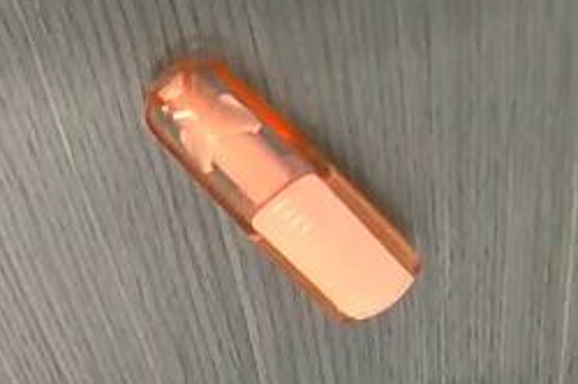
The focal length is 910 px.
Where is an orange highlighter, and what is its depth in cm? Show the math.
Location: (243, 151)
Edge pixels: (241, 224), (316, 149)
Size in the image = √((316 − 241)² + (224 − 149)²) = 106 px
Real size ≈ 2.4 cm
Distance = focal length × real size / size in the image = 910 × 2.4 / 106 = 20.6 cm
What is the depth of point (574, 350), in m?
0.273
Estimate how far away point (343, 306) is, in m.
0.226
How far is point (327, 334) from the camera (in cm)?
25.2
